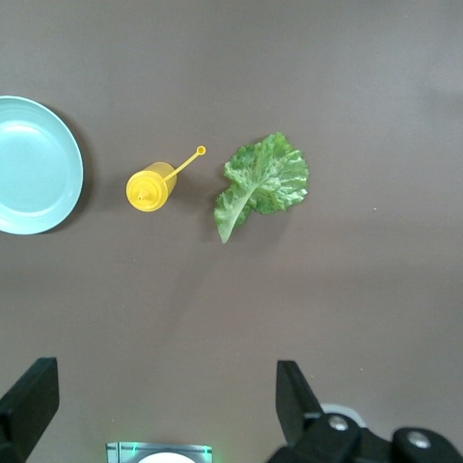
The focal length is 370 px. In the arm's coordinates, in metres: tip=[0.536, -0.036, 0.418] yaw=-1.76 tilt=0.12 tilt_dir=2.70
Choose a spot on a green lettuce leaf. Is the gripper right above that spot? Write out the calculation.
Green lettuce leaf: pixel (266, 171)
Spot straight below the gripper: (193, 208)
Gap right in the picture ≈ 0.107 m
Gap up in the picture ≈ 0.058 m
Picture right, in the arm's axes = (cos(yaw), sin(yaw)) = (cos(-1.76), sin(-1.76)) = (-0.188, -0.982)
Picture up, in the arm's axes = (-sin(yaw), cos(yaw)) = (0.982, -0.188)
Move = gap right · picture right + gap up · picture up = 0.107 · (-0.188, -0.982) + 0.058 · (0.982, -0.188) = (0.037, -0.116) m
New position = tip + move = (0.536, -0.036) + (0.037, -0.116) = (0.573, -0.152) m
Distance to move = √(0.037² + (-0.116)²) = 0.122 m
Lined up (within 0.02 m)? 0.122 ≥ 0.02, so no
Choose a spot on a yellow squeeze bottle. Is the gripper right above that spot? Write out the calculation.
Yellow squeeze bottle: pixel (150, 185)
Spot straight below the gripper: (193, 208)
Gap right in the picture ≈ -0.043 m
Gap up in the picture ≈ 0.052 m
Picture right, in the arm's axes = (cos(yaw), sin(yaw)) = (cos(-1.76), sin(-1.76)) = (-0.188, -0.982)
Picture up, in the arm's axes = (-sin(yaw), cos(yaw)) = (0.982, -0.188)
Move = gap right · picture right + gap up · picture up = -0.043 · (-0.188, -0.982) + 0.052 · (0.982, -0.188) = (0.059, 0.032) m
New position = tip + move = (0.536, -0.036) + (0.059, 0.032) = (0.595, -0.004) m
Distance to move = √(0.059² + 0.032²) = 0.067 m
Lined up (within 0.02 m)? 0.067 ≥ 0.02, so no
